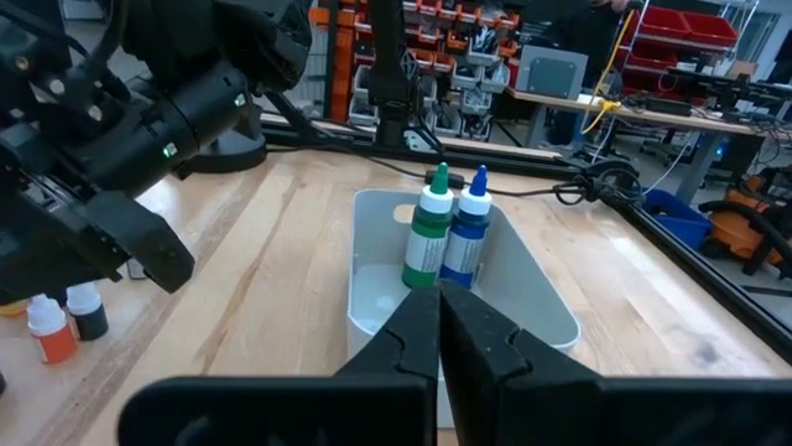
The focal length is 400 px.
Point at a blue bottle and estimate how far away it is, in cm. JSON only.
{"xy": [472, 217], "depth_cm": 34.3}
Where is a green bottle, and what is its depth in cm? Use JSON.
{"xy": [433, 216], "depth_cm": 33.5}
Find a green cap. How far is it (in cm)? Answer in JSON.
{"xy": [438, 187], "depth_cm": 33.3}
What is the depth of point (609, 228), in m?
0.565
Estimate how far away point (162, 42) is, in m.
0.226
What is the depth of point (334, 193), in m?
0.543
